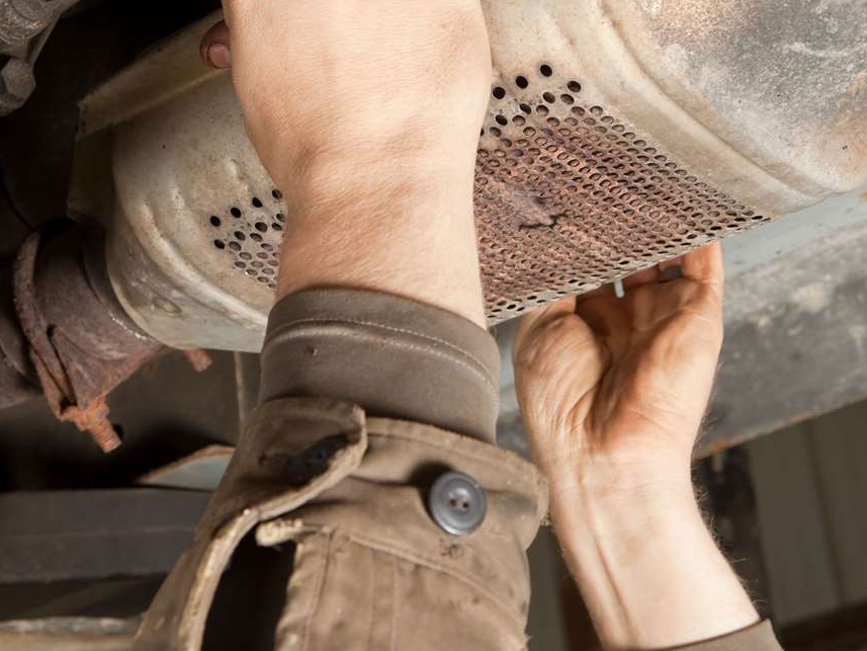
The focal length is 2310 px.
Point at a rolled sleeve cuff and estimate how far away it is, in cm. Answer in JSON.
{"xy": [383, 358], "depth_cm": 78.9}
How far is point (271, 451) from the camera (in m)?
0.77
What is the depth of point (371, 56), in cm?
86.2
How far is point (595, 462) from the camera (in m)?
1.07
